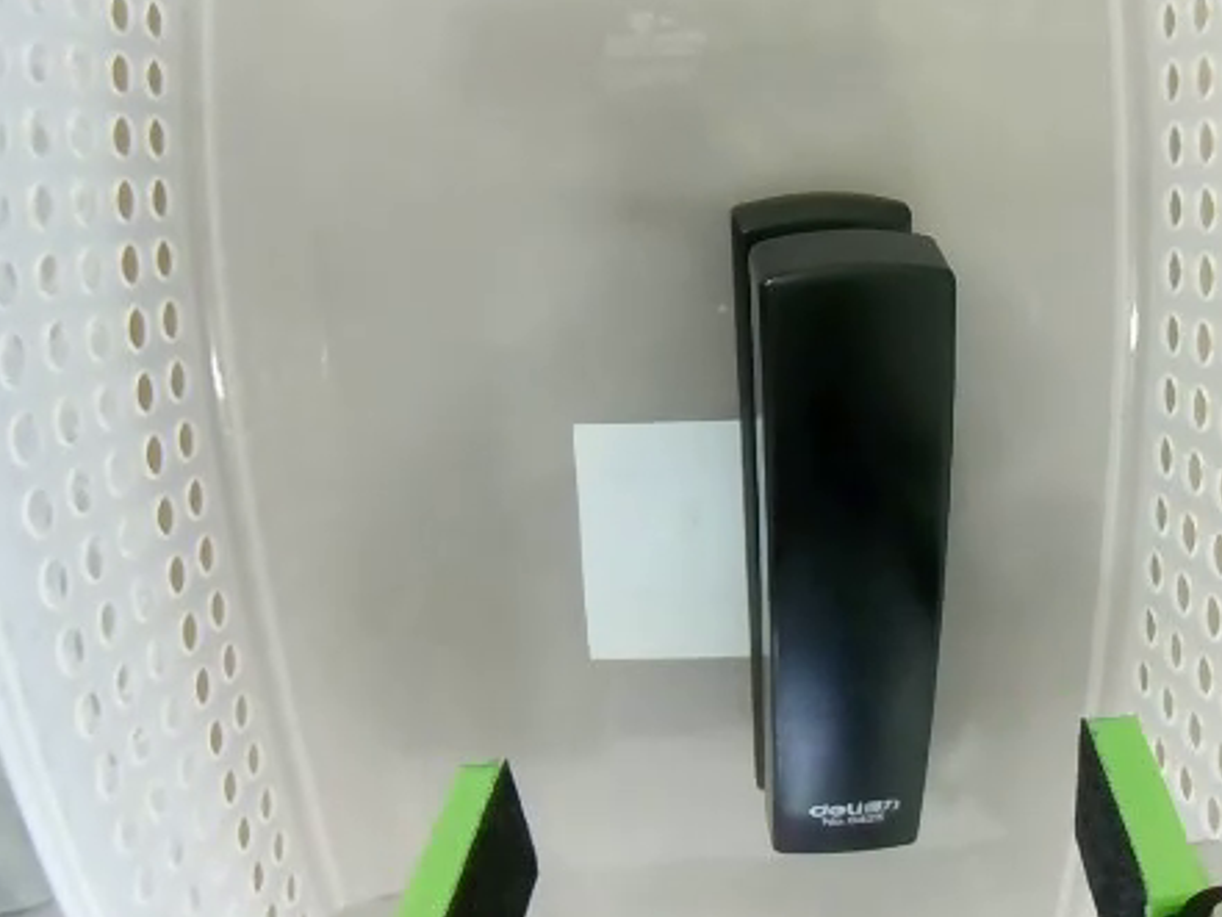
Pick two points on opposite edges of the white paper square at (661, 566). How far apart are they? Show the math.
Physical size ≈ 5.0 cm
Endpoints: (656, 422), (665, 660)
Size in pixels = √((665 − 656)² + (660 − 422)²) = 238 px
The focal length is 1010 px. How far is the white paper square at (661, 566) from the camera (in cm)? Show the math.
Depth = focal length × physical size / size in pixels = 1010 × 5.0 / 238 = 21.2 cm
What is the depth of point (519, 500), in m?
0.197
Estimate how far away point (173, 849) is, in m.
0.169
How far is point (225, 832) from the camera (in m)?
0.187
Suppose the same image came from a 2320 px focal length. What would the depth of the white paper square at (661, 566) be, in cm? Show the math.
Depth = focal length × physical size / size in pixels = 2320 × 5.0 / 238 = 48.7 cm
